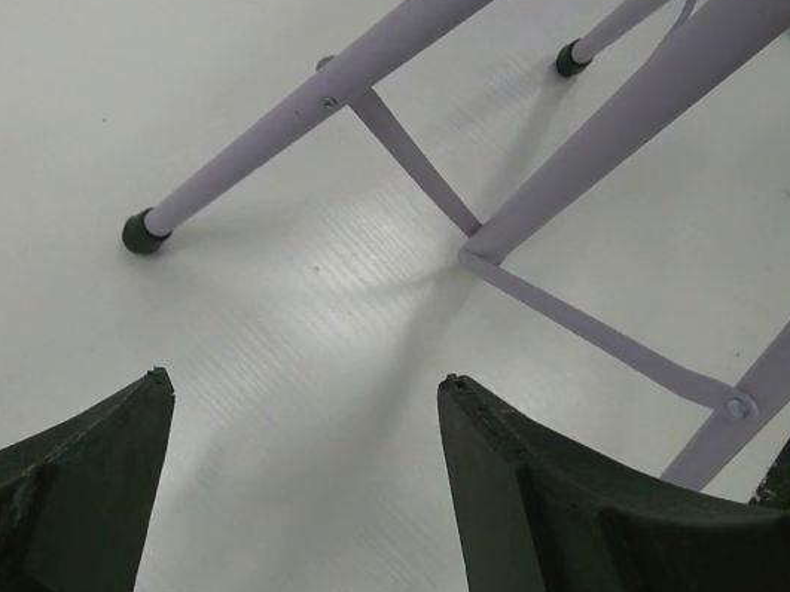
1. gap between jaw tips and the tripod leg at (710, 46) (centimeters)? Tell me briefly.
approx 15.3 cm
